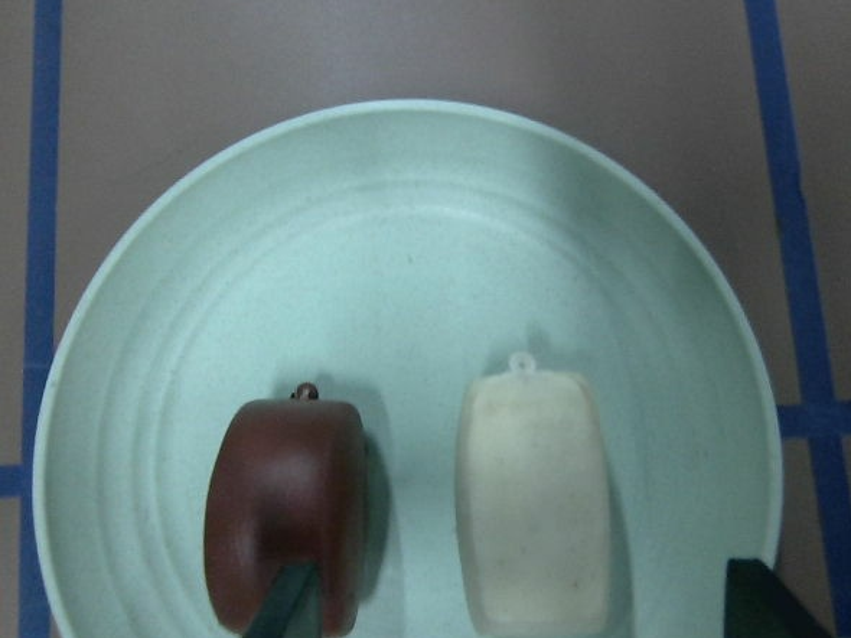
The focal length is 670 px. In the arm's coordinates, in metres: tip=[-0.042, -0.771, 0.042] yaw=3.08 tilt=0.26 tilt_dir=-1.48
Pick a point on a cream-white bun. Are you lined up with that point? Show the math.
Cream-white bun: pixel (534, 500)
Spot straight below the gripper: (517, 576)
Gap right in the image ≈ 0.004 m
Gap up in the image ≈ 0.018 m
Image right, in the arm's axes = (cos(yaw), sin(yaw)) = (cos(3.08), sin(3.08)) = (-0.998, 0.062)
Image up, in the arm's axes = (-sin(yaw), cos(yaw)) = (-0.062, -0.998)
Move = gap right · image right + gap up · image up = 0.004 · (-0.998, 0.062) + 0.018 · (-0.062, -0.998) = (-0.005, -0.018) m
Goal = tip + move = (-0.042, -0.771) + (-0.005, -0.018) = (-0.047, -0.789) m
Length of the move = √((-0.005)² + (-0.018)²) = 0.019 m
Lined up (within 0.02 m)? 0.019 < 0.02, so yes
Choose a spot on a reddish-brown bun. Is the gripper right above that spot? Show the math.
Reddish-brown bun: pixel (290, 510)
Spot straight below the gripper: (517, 576)
Gap right in the image ≈ -0.055 m
Gap up in the image ≈ 0.016 m
Image right, in the arm's axes = (cos(yaw), sin(yaw)) = (cos(3.08), sin(3.08)) = (-0.998, 0.062)
Image up, in the arm's axes = (-sin(yaw), cos(yaw)) = (-0.062, -0.998)
Move = gap right · image right + gap up · image up = -0.055 · (-0.998, 0.062) + 0.016 · (-0.062, -0.998) = (0.054, -0.019) m
Goal = tip + move = (-0.042, -0.771) + (0.054, -0.019) = (0.012, -0.790) m
Length of the move = √(0.054² + (-0.019)²) = 0.057 m
Lined up (within 0.02 m)? 0.057 ≥ 0.02, so no
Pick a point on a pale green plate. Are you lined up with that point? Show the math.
Pale green plate: pixel (406, 234)
Spot straight below the gripper: (517, 576)
Gap right in the image ≈ -0.032 m
Gap up in the image ≈ 0.095 m
Image right, in the arm's axes = (cos(yaw), sin(yaw)) = (cos(3.08), sin(3.08)) = (-0.998, 0.062)
Image up, in the arm's axes = (-sin(yaw), cos(yaw)) = (-0.062, -0.998)
Move = gap right · image right + gap up · image up = -0.032 · (-0.998, 0.062) + 0.095 · (-0.062, -0.998) = (0.026, -0.097) m
Goal = tip + move = (-0.042, -0.771) + (0.026, -0.097) = (-0.016, -0.868) m
Length of the move = √(0.026² + (-0.097)²) = 0.100 m
Lined up (within 0.02 m)? 0.100 ≥ 0.02, so no
